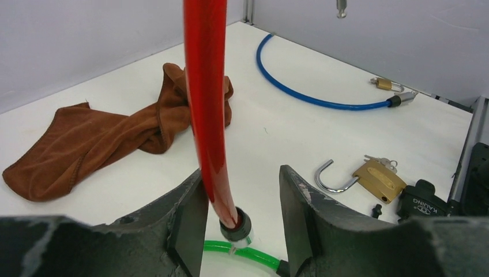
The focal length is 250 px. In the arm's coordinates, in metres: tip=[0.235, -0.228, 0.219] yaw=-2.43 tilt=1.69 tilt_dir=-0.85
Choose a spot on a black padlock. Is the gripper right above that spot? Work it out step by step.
Black padlock: at (423, 202)
Going straight down, the gripper lands: below the picture
Gap right in the picture ≈ 0.257 m
Gap up in the picture ≈ 0.096 m
Picture right, in the arm's axes = (cos(yaw), sin(yaw)) = (cos(-2.43), sin(-2.43)) = (-0.757, -0.653)
Picture up, in the arm's axes = (-sin(yaw), cos(yaw)) = (0.653, -0.757)
Move = gap right × picture right + gap up × picture up = 0.257 × (-0.757, -0.653) + 0.096 × (0.653, -0.757) = (-0.132, -0.240) m
New position = tip + move = (0.235, -0.228) + (-0.132, -0.240) = (0.103, -0.468) m
Distance to move = √((-0.132)² + (-0.240)²) = 0.274 m
Lined up (within 0.02 m)? 0.274 ≥ 0.02, so no
